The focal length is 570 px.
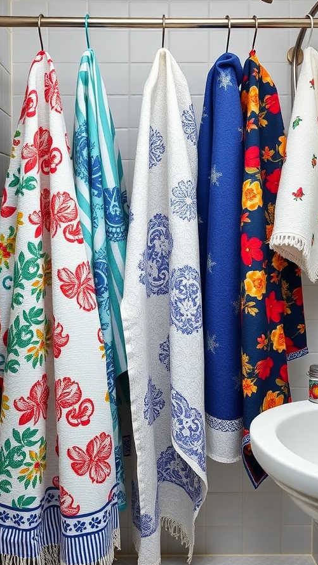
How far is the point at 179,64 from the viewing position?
5.05 feet

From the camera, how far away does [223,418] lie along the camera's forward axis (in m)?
1.32

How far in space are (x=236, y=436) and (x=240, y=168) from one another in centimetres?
62

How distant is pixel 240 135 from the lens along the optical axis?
1276mm

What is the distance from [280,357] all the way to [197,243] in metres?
0.32

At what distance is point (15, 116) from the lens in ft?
4.99

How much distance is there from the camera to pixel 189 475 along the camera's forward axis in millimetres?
1423

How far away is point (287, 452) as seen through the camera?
0.94 m

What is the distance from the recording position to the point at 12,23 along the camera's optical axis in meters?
1.23

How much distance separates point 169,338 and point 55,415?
315mm

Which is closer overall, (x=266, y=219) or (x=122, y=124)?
(x=266, y=219)

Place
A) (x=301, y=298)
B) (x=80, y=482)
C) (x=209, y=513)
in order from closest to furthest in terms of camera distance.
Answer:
(x=80, y=482), (x=301, y=298), (x=209, y=513)

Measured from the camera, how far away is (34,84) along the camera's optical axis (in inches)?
47.4

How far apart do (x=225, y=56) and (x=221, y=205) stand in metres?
0.34

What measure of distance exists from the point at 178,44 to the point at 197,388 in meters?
0.92

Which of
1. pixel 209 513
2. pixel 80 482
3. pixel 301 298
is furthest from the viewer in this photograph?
pixel 209 513

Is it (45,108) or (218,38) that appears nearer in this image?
(45,108)

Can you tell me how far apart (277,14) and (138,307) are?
0.92m

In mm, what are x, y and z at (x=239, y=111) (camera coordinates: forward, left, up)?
(1273, -181, 384)

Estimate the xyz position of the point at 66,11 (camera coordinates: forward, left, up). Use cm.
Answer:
(151, 25, 73)

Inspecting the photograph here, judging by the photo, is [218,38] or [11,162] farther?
[218,38]

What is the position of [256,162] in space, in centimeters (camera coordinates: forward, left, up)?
(125, -21, 27)

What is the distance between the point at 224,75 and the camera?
1267mm
